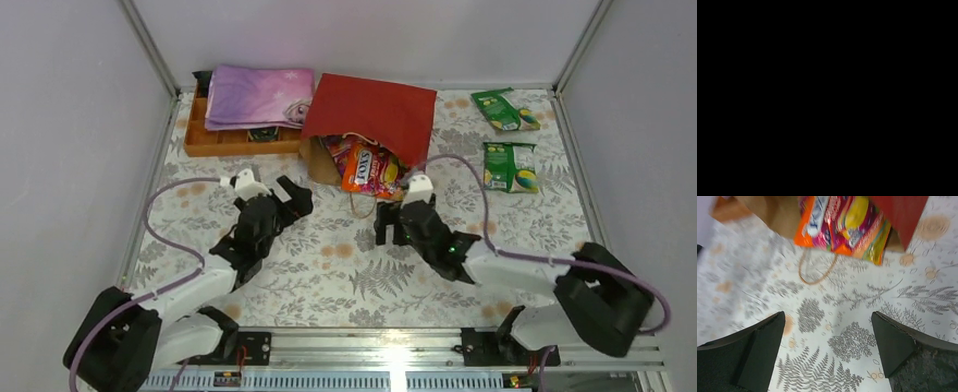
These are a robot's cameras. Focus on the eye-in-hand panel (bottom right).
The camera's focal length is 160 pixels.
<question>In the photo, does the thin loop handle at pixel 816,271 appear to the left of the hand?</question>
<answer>Yes</answer>
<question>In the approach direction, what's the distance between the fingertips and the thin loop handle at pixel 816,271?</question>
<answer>I'd say 0.149 metres.</answer>
